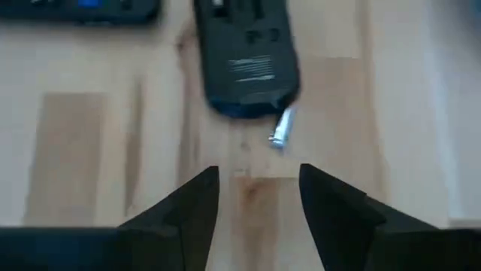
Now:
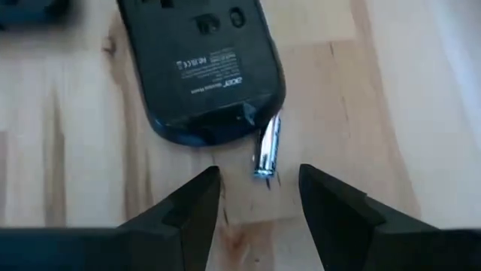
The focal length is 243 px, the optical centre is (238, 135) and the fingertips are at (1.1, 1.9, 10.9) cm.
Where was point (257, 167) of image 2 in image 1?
[274, 138]
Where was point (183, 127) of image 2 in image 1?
[228, 103]
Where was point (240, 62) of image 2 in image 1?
[272, 65]
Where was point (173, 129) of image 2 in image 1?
[222, 105]
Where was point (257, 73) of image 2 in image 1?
[283, 73]
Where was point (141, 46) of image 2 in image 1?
[207, 46]
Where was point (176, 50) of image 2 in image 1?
[230, 52]
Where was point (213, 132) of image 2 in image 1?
[247, 109]
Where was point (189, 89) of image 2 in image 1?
[235, 79]
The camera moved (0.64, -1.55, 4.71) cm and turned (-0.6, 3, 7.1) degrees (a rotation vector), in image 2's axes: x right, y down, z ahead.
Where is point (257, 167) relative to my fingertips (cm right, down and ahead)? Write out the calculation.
Match in image 1: (274, 138)
Lens distortion: small
Without the rotation = (274, 138) rotated by (0.6, -3, -7.1) degrees = (261, 132)
Disparity in y = 132 - 167 = -35 px
Pixels from centre = 132 - 135 = -3 px
Depth = (focal length × move down - pixels from centre × move ahead) / disparity = (243 × (-1.55) - (-3) × 4.71) / (-35) = (-376.65 - (-14.13)) / (-35) = -362.52 / (-35) = 10.4 cm
Right of the camera = (x - centre x) × depth / focal length = (257 - 238) × 10.4 / 243 = 0.8 cm
Down from the camera = (y - centre y) × depth / focal length = (167 - 135) × 10.4 / 243 = 1.4 cm
Offset = (right, down, depth) - fingertips = (0.8, 1.4, 10.4) - (1.1, 1.9, 10.9) = (-0.3, -0.5, -0.5) cm
If I closed now, would that point be between the fingertips? yes
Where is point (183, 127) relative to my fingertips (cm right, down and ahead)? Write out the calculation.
Match in image 1: (228, 103)
Lens distortion: small
Without the rotation = (228, 103) rotated by (0.6, -3, -7.1) degrees = (211, 103)
Disparity in x = 211 - 183 = 28 px
Pixels from centre = 211 - 238 = -27 px
Depth = (focal length × move right - pixels from centre × move ahead) / disparity = (243 × 0.64 - (-27) × 4.71) / 28 = (155.52 - (-127.17)) / 28 = 282.69 / 28 = 10.1 cm
Right of the camera = (x - centre x) × depth / focal length = (183 - 238) × 10.1 / 243 = -2.3 cm
Down from the camera = (y - centre y) × depth / focal length = (127 - 135) × 10.1 / 243 = -0.3 cm
Offset = (right, down, depth) - fingertips = (-2.3, -0.3, 10.1) - (1.1, 1.9, 10.9) = (-3.4, -2.2, -0.8) cm
If I closed now, would that point be between the fingertips? no
